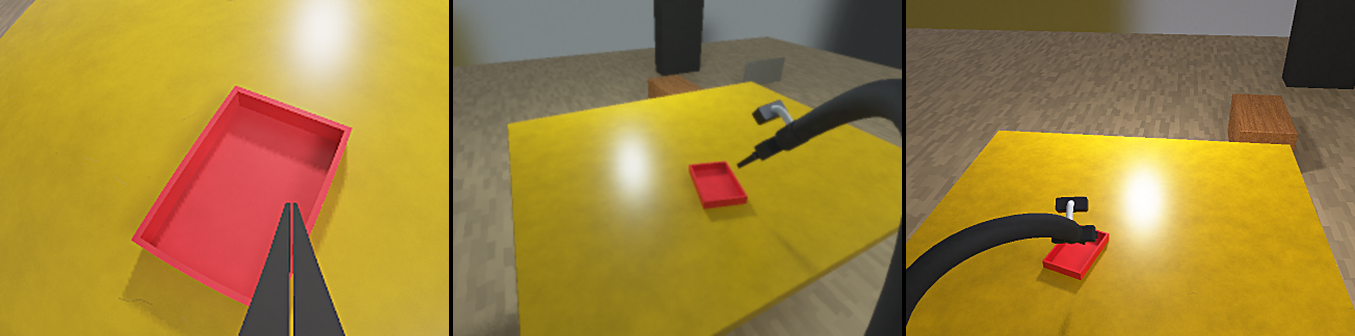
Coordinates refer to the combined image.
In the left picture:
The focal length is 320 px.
Comparing the surface at 149,313 with the surface at 165,159, the object at greater depth is the surface at 165,159.
Measured from the camera, the tray near 242,190 is 254mm away.
As the crow flies, the tray near 242,190 to the surface at 100,110 is 178mm.
Depth-wise, of the surface at 326,36 and the surface at 238,141, the nearer is the surface at 238,141.
The surface at 165,159 and the surface at 326,36 sit about 232mm from each other.
The actual distance between the surface at 238,141 and the surface at 341,80 is close to 128mm.
The camera sees the surface at 100,110 at a depth of 318mm.
From the surface at 410,58 to the surface at 149,313 it is 369mm.
